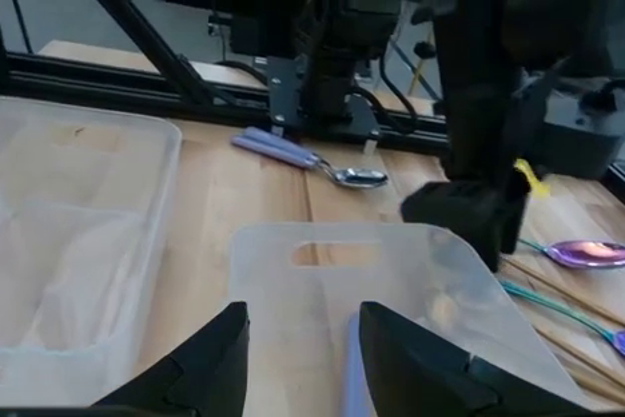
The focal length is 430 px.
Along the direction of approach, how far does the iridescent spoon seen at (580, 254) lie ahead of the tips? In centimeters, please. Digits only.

26.9

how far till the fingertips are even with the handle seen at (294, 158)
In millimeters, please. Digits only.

364

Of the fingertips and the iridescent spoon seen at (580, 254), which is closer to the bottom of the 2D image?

the fingertips

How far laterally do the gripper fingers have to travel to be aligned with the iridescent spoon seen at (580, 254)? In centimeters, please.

right: 27.3

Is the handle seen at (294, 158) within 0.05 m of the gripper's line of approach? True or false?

true

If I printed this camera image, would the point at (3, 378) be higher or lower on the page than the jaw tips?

lower

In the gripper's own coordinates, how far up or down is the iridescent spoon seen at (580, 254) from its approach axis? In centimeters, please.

down: 9.2

